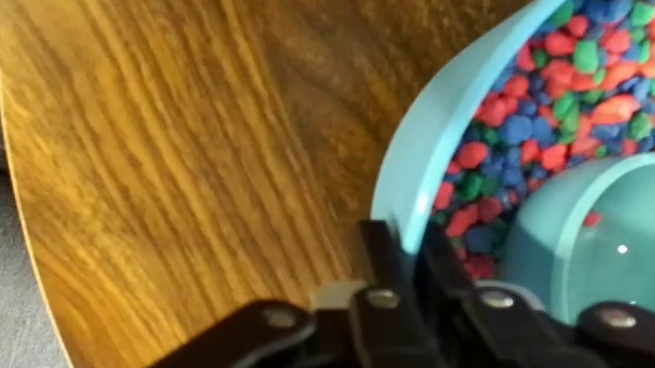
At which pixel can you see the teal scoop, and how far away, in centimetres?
(650, 242), 21 centimeters

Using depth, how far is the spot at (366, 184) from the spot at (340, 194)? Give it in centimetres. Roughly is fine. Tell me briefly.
The Euclidean distance from the spot at (366, 184) to the spot at (340, 194) measures 1 centimeter.

